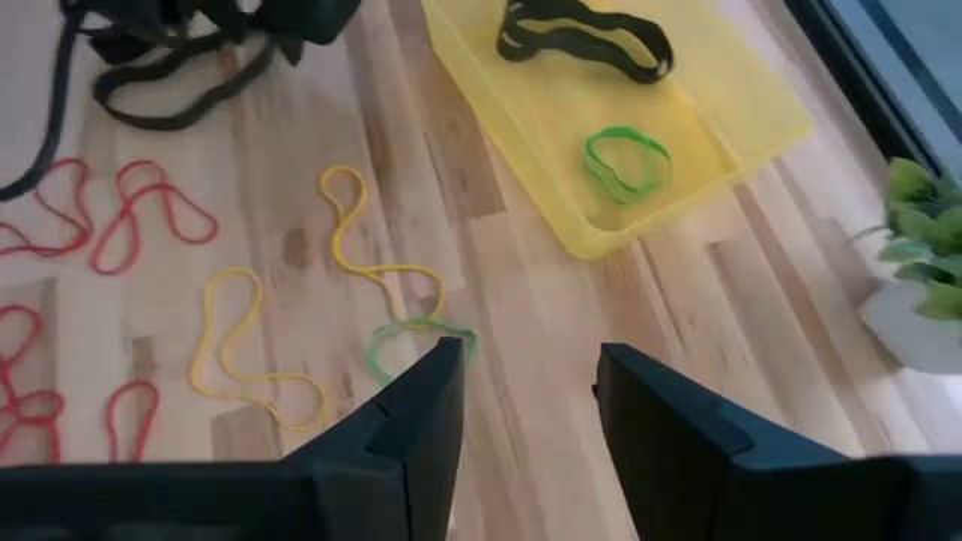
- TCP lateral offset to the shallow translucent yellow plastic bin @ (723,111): 17.4 cm right
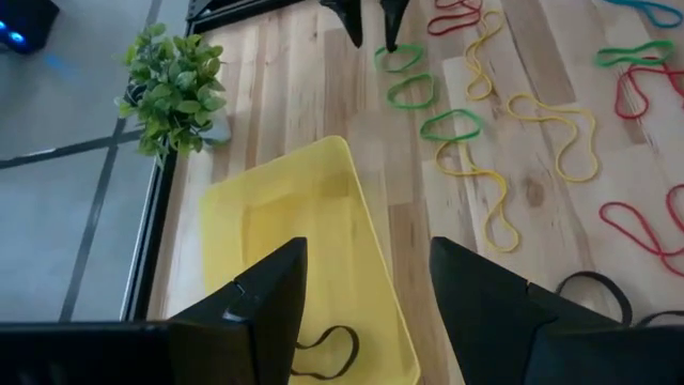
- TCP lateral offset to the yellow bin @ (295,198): 7.4 cm left
